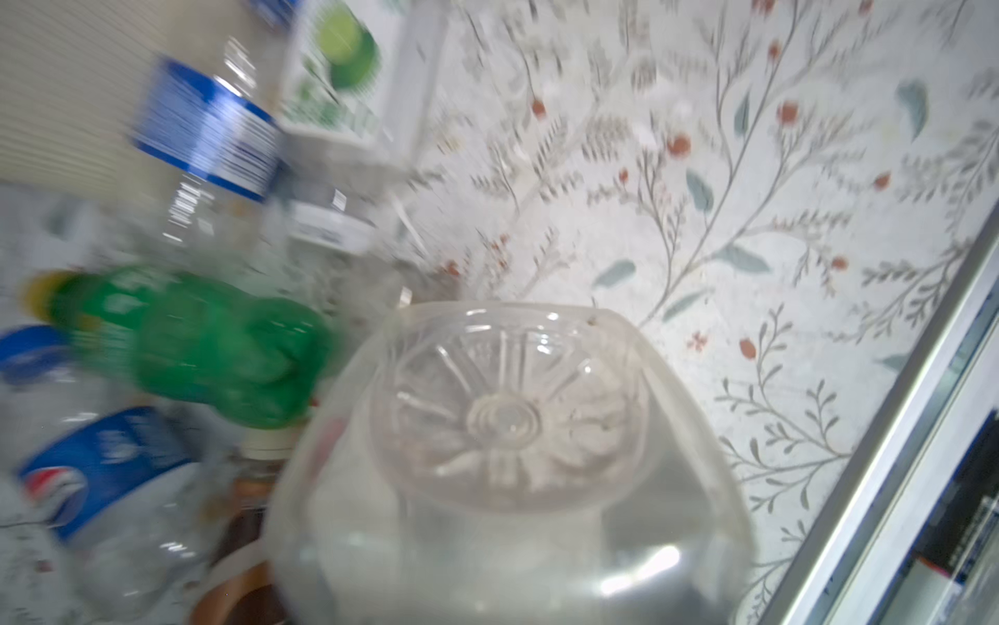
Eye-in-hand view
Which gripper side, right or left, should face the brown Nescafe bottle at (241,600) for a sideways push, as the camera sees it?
left
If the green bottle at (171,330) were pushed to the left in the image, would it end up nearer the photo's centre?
no
